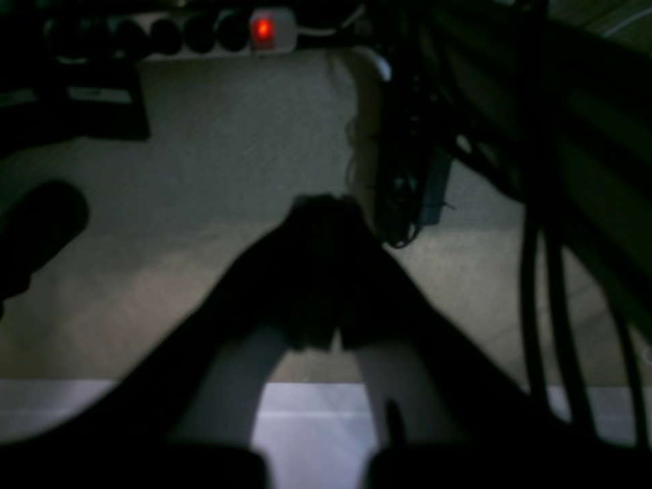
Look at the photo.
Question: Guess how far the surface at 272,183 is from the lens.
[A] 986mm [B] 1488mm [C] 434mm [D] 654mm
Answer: D

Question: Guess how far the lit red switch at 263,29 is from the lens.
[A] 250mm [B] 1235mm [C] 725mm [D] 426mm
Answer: D

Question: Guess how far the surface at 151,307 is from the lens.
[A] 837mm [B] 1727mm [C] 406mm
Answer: A

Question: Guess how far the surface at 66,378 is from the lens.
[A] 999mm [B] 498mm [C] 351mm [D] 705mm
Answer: A

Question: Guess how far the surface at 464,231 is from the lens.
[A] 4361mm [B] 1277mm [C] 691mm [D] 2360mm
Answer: C

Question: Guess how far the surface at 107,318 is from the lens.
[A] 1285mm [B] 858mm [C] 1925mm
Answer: B

